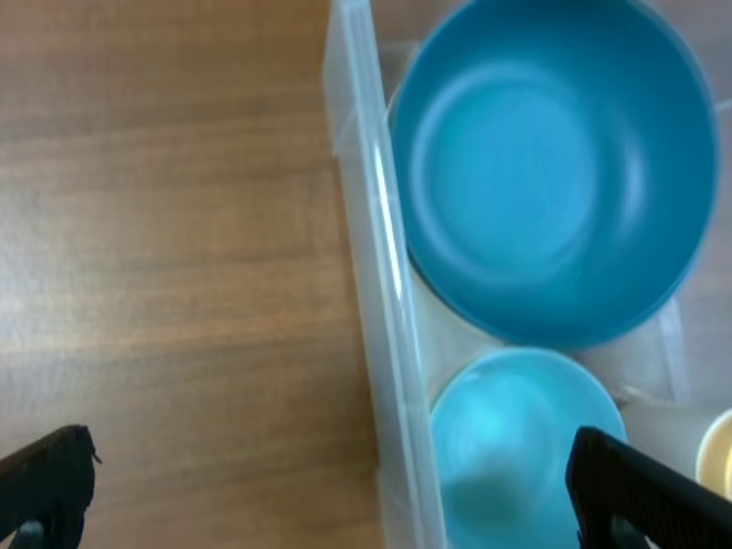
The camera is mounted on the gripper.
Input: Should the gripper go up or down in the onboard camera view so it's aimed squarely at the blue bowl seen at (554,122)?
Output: up
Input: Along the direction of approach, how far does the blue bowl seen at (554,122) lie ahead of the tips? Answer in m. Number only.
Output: 0.259
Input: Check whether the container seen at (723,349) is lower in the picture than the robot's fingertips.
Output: no
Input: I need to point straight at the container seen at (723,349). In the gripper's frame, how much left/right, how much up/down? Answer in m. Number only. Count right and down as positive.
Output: +0.293, +0.139
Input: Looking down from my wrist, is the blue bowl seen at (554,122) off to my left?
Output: no
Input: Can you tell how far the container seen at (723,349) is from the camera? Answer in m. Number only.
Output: 0.367
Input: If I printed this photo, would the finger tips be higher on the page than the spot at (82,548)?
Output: yes
